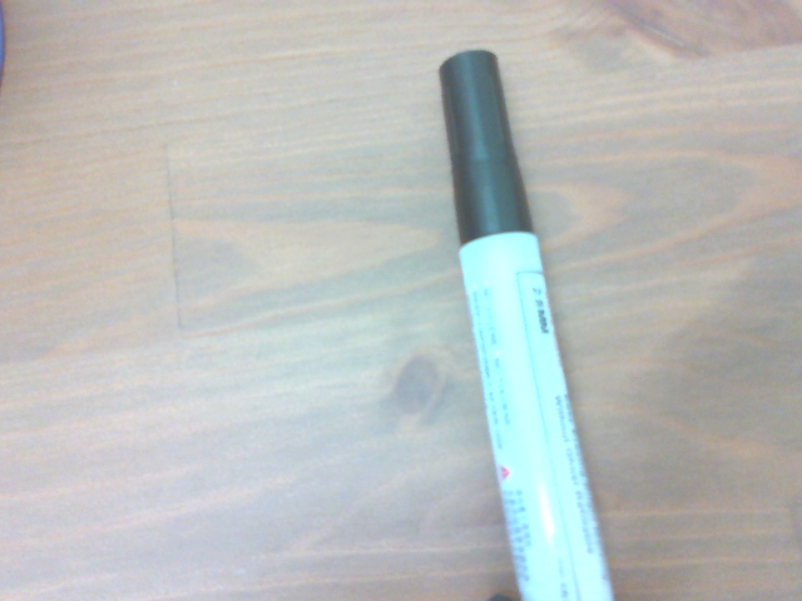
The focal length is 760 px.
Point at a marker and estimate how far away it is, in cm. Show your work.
Location: (558, 554)
Edge pixels: (476, 339), (553, 323)
Size in the image = √((553 − 476)² + (339 − 323)²) = 79 px
Physical size ≈ 1.5 cm
Distance = focal length × physical size ÷ size in the image = 760 × 1.5 ÷ 79 = 14.4 cm
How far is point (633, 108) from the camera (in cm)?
16.3
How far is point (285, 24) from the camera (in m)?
0.171
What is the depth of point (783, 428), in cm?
15.0
